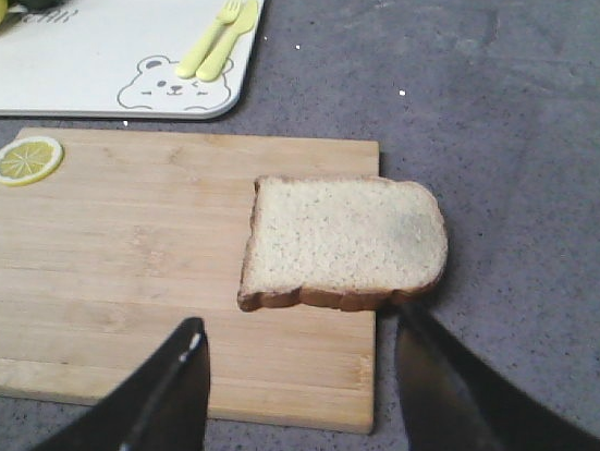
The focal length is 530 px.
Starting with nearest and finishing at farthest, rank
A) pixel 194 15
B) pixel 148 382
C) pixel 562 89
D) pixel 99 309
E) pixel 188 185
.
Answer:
pixel 148 382
pixel 99 309
pixel 188 185
pixel 562 89
pixel 194 15

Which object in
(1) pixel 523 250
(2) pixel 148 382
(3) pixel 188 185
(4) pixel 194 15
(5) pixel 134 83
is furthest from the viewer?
(4) pixel 194 15

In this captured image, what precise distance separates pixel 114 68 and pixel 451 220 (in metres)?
0.39

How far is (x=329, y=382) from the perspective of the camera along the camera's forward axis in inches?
12.82

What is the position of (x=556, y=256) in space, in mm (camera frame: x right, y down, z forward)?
(186, 22, 393)

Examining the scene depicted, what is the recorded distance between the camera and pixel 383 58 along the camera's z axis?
0.57 meters

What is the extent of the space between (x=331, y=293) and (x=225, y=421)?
0.329ft

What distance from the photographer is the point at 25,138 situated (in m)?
0.48

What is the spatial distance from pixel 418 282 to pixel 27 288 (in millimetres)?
267

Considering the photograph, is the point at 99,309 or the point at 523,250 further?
the point at 523,250

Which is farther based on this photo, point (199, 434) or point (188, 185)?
point (188, 185)

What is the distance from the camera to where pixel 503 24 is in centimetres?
60.0

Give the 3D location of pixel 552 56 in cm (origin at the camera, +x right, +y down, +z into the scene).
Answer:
(26.2, -17.6, 55.6)

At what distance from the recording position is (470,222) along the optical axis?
41.9 centimetres

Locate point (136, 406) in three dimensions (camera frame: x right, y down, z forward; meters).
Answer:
(-0.024, 0.026, 0.079)

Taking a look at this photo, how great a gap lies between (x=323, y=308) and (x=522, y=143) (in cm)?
24.7

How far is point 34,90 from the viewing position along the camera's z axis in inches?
21.65

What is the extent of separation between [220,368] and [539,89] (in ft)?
1.32

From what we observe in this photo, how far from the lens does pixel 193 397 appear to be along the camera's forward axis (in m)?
0.10

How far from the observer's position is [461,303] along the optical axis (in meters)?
0.37

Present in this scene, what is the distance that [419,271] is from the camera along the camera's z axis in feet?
1.16

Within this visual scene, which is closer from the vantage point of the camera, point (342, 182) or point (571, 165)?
point (342, 182)
